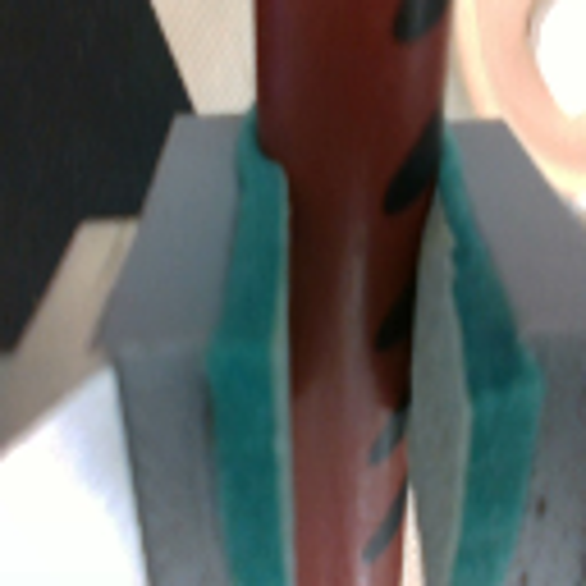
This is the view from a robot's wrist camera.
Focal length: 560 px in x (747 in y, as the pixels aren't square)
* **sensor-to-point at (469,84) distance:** 18.6 cm.
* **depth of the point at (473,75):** 18.4 cm.
